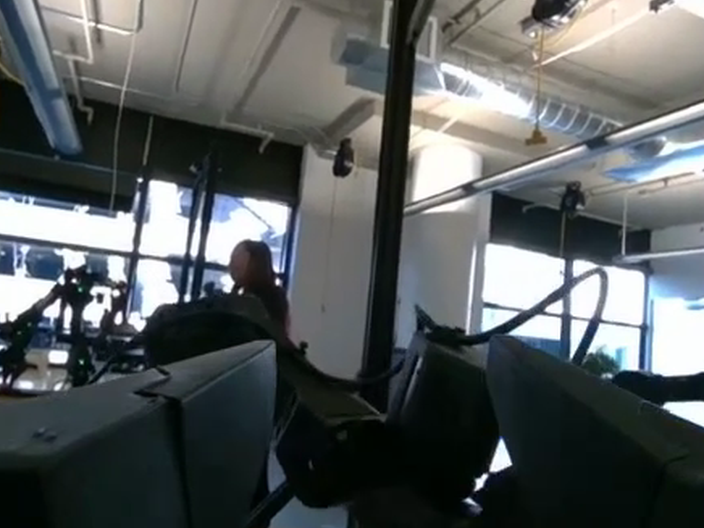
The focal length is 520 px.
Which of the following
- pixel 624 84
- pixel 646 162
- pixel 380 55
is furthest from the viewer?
pixel 646 162

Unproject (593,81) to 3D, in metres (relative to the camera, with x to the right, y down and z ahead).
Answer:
(1.649, -1.247, 3.631)

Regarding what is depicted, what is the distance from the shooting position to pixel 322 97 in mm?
4219

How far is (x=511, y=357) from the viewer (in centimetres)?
9.5

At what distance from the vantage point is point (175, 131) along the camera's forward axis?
15.130ft

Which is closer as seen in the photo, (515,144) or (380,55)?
(380,55)

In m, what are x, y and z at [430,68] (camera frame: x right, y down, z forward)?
(0.461, -1.154, 3.117)

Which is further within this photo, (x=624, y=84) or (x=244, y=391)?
(x=624, y=84)

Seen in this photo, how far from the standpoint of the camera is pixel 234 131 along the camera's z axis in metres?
4.889

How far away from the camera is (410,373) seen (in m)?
0.313

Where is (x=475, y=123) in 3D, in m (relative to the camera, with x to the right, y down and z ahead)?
(0.977, -1.113, 4.195)

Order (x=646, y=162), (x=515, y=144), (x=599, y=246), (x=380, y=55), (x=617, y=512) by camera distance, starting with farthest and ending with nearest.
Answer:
(x=599, y=246)
(x=515, y=144)
(x=646, y=162)
(x=380, y=55)
(x=617, y=512)

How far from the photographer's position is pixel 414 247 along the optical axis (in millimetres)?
4559

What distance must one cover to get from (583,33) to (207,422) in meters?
3.686

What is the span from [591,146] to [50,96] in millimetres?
3269

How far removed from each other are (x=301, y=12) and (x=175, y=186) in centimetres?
194.7

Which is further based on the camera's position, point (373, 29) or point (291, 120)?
point (291, 120)

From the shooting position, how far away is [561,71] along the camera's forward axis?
11.641ft

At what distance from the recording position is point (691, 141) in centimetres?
376.5

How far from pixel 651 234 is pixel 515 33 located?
3.622 m

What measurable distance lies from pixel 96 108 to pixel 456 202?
10.505 feet

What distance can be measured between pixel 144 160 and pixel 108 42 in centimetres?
104.8

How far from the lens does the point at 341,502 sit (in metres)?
0.320
